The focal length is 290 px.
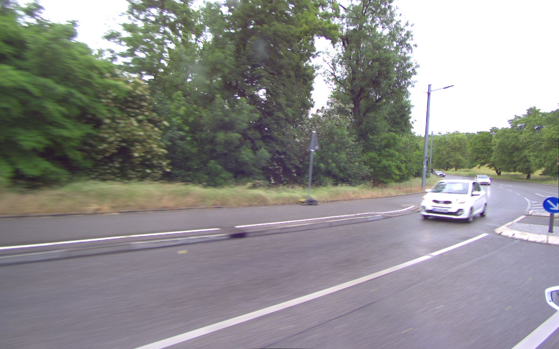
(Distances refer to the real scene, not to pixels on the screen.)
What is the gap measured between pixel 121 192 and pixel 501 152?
67.0 metres

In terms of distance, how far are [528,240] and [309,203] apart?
6.79 meters

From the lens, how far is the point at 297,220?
27.1 feet

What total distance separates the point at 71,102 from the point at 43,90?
1.42m

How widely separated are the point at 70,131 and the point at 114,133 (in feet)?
7.33

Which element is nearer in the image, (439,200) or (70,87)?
(70,87)

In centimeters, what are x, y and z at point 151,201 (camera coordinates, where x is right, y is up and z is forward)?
(-398, -72, 875)

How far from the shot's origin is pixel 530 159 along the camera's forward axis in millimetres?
45263

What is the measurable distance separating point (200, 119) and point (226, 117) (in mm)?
1442

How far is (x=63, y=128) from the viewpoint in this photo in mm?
9015

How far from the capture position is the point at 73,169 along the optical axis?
477 inches

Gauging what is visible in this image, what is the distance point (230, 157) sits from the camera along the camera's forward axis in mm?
14756

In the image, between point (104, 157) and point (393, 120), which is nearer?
point (104, 157)

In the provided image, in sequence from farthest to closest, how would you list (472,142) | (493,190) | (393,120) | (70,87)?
(472,142) → (393,120) → (493,190) → (70,87)

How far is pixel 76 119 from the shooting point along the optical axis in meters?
10.8

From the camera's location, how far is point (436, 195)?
436 inches

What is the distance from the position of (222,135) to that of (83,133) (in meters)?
5.43

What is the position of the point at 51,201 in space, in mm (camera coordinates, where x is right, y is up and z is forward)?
(-5847, -611, 7277)

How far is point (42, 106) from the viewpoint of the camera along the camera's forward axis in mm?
8034

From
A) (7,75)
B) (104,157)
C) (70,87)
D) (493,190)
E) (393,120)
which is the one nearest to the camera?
(7,75)

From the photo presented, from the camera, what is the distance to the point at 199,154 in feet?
48.7

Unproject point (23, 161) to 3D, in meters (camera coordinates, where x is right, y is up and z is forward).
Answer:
(-7.40, 0.40, 8.21)

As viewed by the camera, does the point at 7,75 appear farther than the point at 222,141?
No
